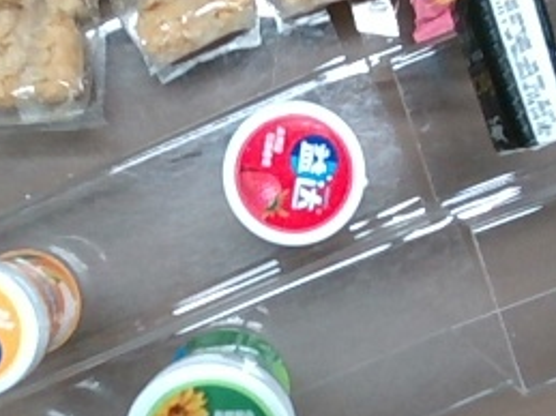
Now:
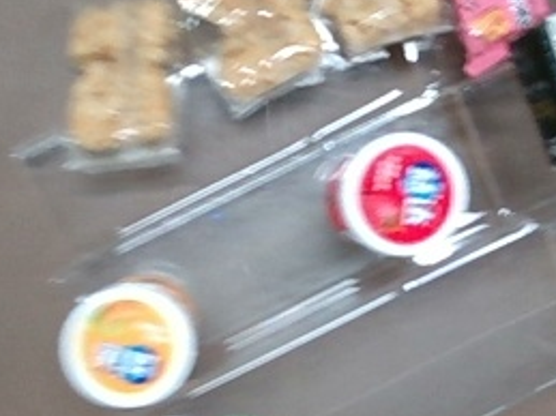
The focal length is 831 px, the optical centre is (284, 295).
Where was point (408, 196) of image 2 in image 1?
[297, 176]
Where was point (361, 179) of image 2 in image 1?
[241, 153]
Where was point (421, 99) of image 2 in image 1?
[371, 70]
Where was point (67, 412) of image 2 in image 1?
out of view
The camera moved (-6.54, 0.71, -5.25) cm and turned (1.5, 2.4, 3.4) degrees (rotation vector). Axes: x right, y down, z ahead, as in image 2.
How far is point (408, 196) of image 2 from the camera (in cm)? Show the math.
Same point in image 1: (297, 176)
Lens distortion: small
Corrected for the turn = (297, 176) rotated by (-1.5, -2.4, -3.4) degrees = (256, 199)
Parallax in x = 256 − 408 = -152 px
Pixels from centre = 256 − 284 = -28 px
Depth = (focal length × move right − pixels from centre × move ahead) ÷ parallax = (831 × (-6.54) − (-28) × (-5.25)) ÷ (-152) = (-5434.74 − 147) ÷ (-152) = -5581.74 ÷ (-152) = 36.7 cm
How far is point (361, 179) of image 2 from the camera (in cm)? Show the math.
Same point in image 1: (241, 153)
Lens distortion: small
Corrected for the turn = (241, 153) rotated by (-1.5, -2.4, -3.4) degrees = (199, 179)
Parallax in x = 199 − 361 = -162 px
Pixels from centre = 199 − 284 = -85 px
Depth = (focal length × move right − pixels from centre × move ahead) ÷ parallax = (831 × (-6.54) − (-85) × (-5.25)) ÷ (-162) = (-5434.74 − 446.25) ÷ (-162) = -5880.99 ÷ (-162) = 36.3 cm
